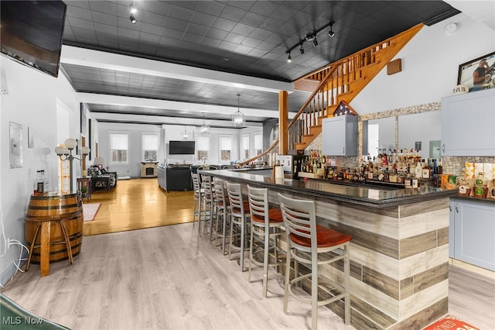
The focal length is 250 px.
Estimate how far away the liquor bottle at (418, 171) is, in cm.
382.4
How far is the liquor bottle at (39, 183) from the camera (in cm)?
364.8
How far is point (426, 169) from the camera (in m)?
3.756
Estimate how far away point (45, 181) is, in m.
3.967
